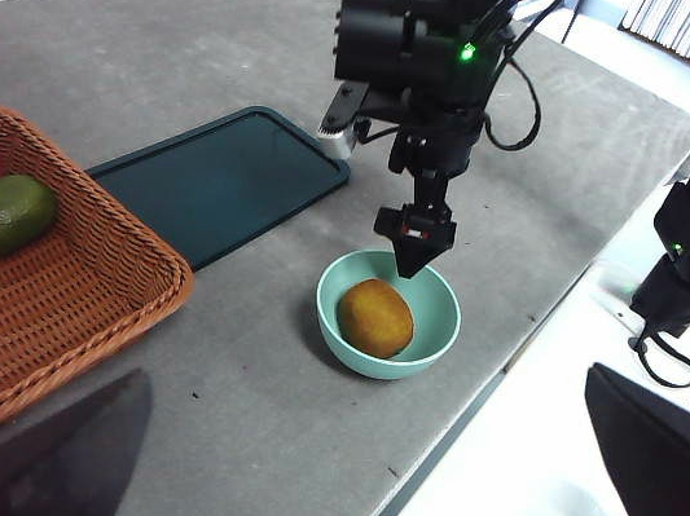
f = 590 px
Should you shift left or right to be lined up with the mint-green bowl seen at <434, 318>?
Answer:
right
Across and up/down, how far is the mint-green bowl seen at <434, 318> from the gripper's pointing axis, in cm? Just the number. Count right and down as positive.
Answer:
[5.3, 16.9]
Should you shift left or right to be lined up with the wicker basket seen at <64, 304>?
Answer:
left
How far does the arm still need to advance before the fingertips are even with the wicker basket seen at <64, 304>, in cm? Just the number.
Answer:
31.3
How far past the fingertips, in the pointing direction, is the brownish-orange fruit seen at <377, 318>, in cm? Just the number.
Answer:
32.1
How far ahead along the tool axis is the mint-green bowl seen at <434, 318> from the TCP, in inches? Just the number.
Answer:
13.6
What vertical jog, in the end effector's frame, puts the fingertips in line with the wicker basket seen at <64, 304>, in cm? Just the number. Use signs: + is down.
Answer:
13.8
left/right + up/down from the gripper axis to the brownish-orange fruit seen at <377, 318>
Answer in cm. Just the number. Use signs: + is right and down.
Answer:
[0.4, 15.6]
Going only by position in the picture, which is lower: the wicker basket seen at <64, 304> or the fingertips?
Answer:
the fingertips
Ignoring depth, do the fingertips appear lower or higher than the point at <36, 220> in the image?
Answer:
lower
